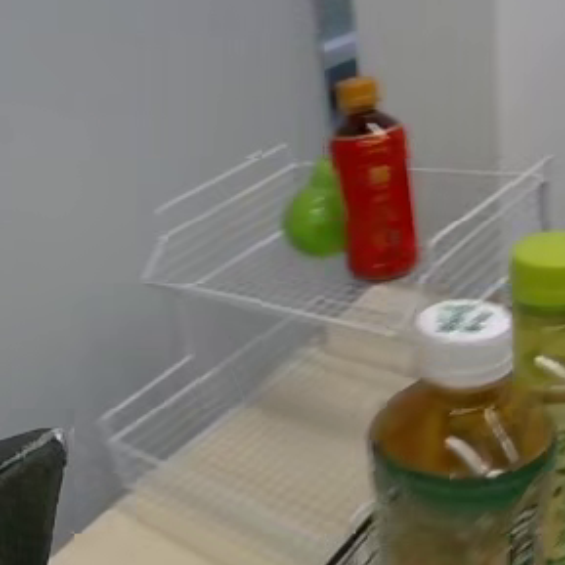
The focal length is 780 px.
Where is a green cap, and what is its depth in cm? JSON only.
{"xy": [556, 260], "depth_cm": 26.7}
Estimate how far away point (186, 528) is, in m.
0.640
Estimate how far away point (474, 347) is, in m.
0.228
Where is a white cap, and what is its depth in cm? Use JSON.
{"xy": [464, 337], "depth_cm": 22.9}
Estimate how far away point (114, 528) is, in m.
0.659
